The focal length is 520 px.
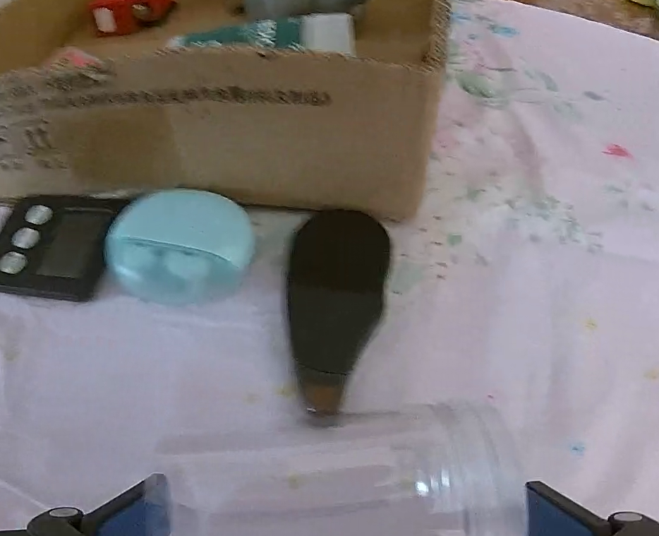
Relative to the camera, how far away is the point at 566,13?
0.379m

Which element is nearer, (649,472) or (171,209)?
(649,472)

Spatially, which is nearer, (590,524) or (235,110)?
(590,524)

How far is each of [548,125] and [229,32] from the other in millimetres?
174

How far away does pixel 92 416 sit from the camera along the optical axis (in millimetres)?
170

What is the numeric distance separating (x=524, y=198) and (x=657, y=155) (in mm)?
114

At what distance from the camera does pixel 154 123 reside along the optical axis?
0.619 feet

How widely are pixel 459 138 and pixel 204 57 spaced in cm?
14.2

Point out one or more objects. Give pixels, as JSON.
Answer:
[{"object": "clear plastic jar", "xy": [360, 498]}]

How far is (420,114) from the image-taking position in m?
0.171

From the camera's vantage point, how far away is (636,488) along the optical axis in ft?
0.497

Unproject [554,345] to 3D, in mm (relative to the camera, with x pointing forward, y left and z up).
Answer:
(187, -86, -28)

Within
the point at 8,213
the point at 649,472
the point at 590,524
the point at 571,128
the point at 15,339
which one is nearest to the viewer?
the point at 590,524

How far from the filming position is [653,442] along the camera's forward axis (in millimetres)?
162

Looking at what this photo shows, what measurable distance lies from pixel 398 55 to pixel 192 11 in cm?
15.4

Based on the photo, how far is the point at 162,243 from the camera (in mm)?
190

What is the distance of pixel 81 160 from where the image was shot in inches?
8.18

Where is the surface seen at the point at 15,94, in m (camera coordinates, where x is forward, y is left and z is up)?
(0.179, 0.127, 0.076)
